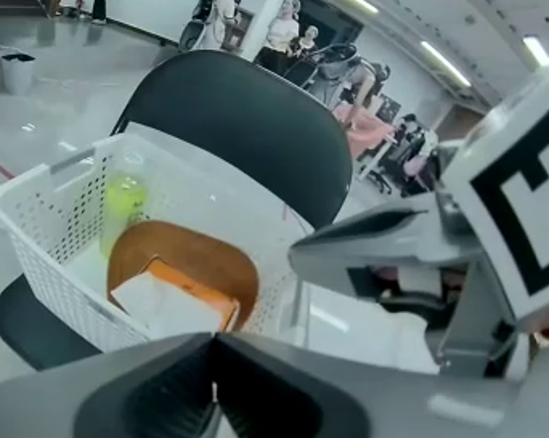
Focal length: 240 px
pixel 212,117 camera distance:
40 centimeters.
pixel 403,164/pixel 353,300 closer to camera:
Pixel 353,300.
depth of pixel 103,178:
31 centimeters.
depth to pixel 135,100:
36 centimeters.
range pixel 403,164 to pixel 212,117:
399 centimeters.
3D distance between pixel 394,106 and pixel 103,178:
352 centimeters.
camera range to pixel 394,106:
297 centimeters.
